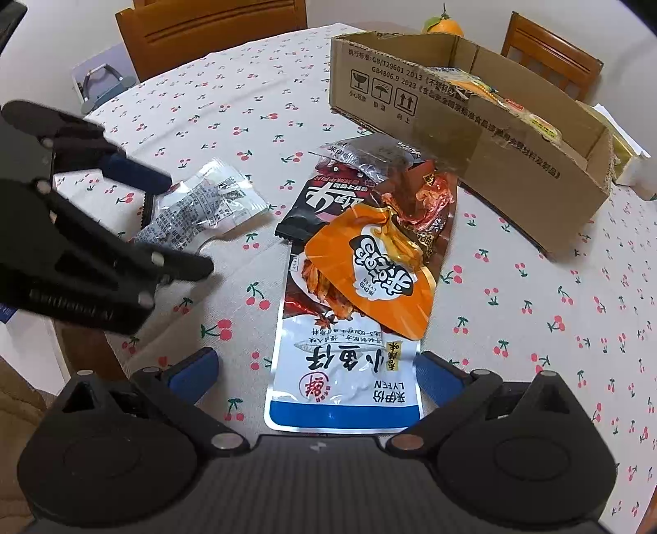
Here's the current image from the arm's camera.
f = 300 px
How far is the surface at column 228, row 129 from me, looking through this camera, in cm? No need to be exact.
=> 25
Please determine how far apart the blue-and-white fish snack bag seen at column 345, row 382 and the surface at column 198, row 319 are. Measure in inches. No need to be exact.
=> 3
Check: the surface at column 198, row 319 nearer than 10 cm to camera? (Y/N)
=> N.
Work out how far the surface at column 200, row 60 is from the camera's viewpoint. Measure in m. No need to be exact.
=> 0.37
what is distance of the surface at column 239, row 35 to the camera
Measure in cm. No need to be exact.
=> 45
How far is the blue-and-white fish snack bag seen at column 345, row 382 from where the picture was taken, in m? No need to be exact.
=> 0.14
